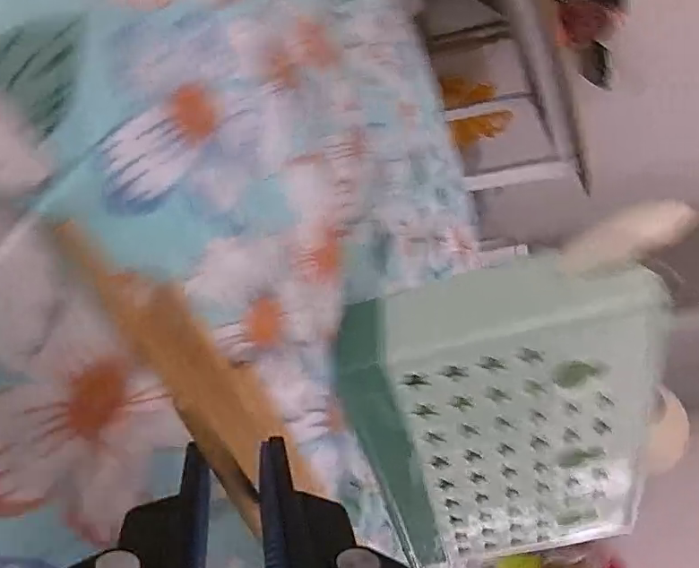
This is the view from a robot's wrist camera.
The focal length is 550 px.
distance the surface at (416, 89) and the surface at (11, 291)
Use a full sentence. The segment joining the surface at (416, 89) and the surface at (11, 291) has a length of 404 millimetres.
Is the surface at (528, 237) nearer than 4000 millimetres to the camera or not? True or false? True
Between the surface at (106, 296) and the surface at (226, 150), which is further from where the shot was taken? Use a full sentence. Between the surface at (226, 150) and the surface at (106, 296), the greater distance from the camera belongs to the surface at (226, 150).
